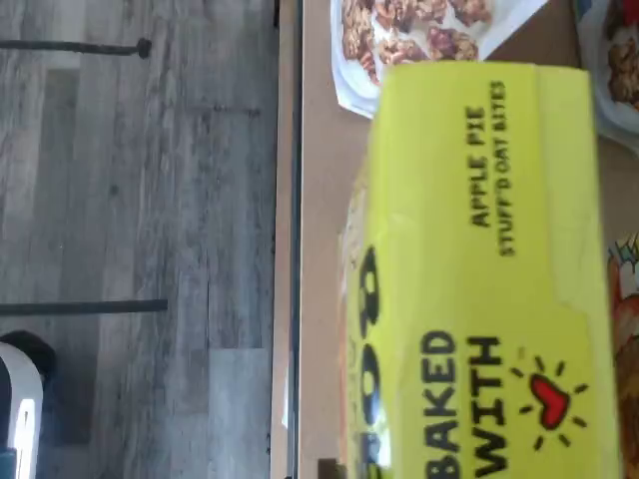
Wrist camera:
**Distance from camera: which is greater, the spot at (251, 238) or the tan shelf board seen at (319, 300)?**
spot at (251, 238)

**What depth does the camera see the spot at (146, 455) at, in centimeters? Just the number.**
92.8

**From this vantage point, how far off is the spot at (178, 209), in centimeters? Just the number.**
103.2

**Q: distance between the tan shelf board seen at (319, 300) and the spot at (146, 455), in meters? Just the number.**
0.763

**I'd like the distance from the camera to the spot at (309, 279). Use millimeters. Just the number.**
281

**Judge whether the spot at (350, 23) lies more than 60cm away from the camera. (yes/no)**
No.

